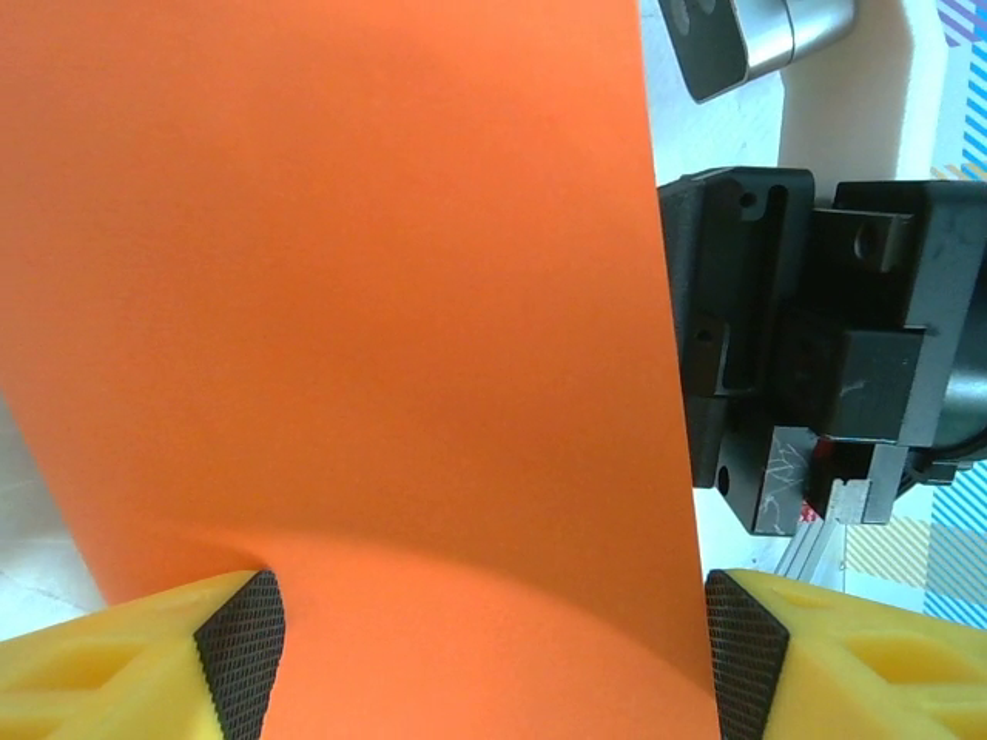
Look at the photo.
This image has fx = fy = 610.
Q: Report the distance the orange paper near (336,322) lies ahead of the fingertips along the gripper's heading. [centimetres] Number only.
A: 0.9
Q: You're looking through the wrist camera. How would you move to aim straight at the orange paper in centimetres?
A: left: 2.1, up: 4.2
